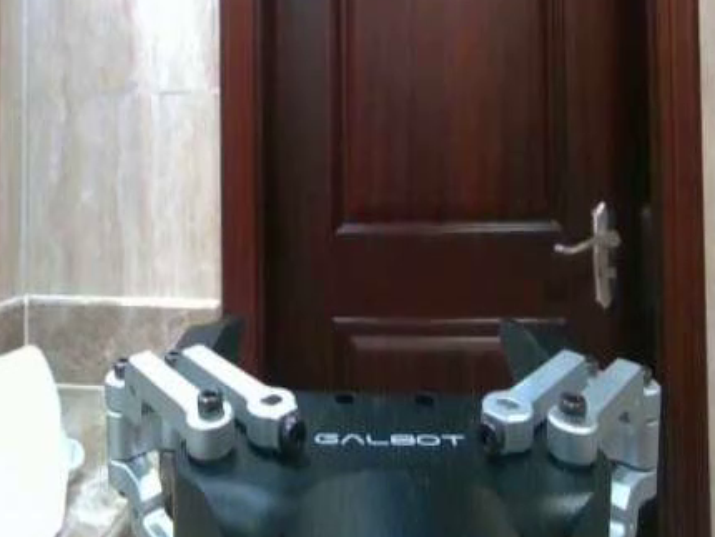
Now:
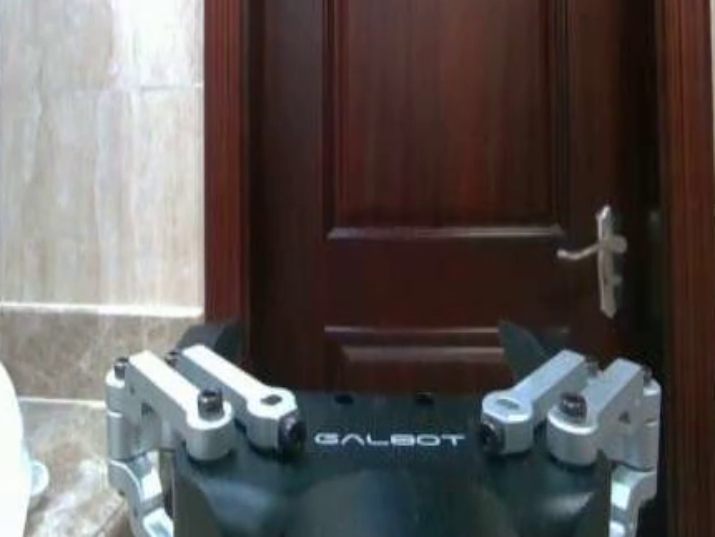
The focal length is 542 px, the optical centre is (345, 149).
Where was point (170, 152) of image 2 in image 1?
[188, 153]
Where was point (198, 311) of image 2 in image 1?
[216, 303]
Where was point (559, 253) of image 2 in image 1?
[556, 247]
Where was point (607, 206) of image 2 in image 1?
[602, 203]
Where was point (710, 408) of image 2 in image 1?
[698, 393]
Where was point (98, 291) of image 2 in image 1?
[122, 285]
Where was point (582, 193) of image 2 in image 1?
[579, 190]
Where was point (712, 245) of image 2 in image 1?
[700, 240]
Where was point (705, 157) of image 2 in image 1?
[694, 156]
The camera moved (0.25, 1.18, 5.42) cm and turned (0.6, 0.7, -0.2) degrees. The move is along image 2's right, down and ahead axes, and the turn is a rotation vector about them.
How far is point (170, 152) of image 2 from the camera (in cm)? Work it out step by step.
Same point in image 1: (188, 153)
Lens distortion: small
With the camera's turn undone = (188, 153) rotated by (-0.6, -0.7, 0.2) degrees = (181, 158)
Shift in x = 181 - 170 = 11 px
Pixels from centre = 181 - 345 = -164 px
Depth = (focal length * move right - pixels from centre * move ahead) / shift = (542 * 0.25 - (-164) * 5.42) / 11 = (135.5 - (-888.88)) / 11 = 1024.38 / 11 = 93.1 cm
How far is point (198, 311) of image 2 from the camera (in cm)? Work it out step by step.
Same point in image 1: (216, 303)
Lens distortion: small, but non-square pixels can throw off triangulation
Depth ~ 91.2 cm
